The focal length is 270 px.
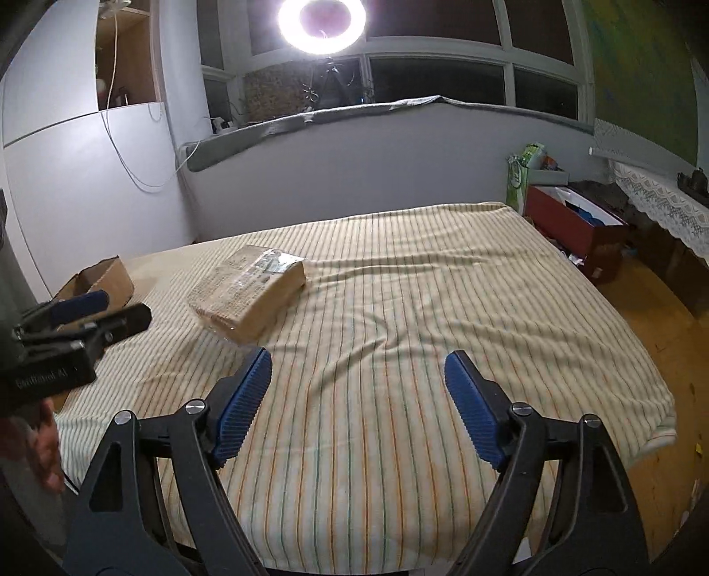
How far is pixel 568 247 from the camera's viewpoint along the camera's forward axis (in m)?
0.546

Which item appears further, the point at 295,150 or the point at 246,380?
the point at 295,150

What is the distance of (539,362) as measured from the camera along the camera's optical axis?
15.9 centimetres

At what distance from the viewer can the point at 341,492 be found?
11.5 centimetres

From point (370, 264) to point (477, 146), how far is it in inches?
26.64

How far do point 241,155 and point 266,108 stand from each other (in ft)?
2.289

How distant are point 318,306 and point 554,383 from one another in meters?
0.210

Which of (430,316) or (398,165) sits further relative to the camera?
(398,165)

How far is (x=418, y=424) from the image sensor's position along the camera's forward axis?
0.477 feet

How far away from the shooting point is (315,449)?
140 mm

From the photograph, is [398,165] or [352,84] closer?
[398,165]

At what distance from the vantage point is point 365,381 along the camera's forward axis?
178mm

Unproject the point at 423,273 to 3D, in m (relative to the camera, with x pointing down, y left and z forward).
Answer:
(-0.007, -0.070, 0.275)

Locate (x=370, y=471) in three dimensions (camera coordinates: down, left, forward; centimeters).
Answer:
(10.6, -0.8, 12.5)

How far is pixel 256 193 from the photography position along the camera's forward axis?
789mm

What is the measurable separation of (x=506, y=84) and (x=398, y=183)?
1212mm

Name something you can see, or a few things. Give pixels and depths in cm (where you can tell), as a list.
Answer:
- ring light (321, 19)
- cardboard box (102, 278)
- table (399, 310): 23.3 cm
- red box (584, 231): 46.7 cm
- wooden floor (665, 332)
- green bag (521, 177): 69.4 cm

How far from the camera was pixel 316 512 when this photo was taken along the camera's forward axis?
0.348ft
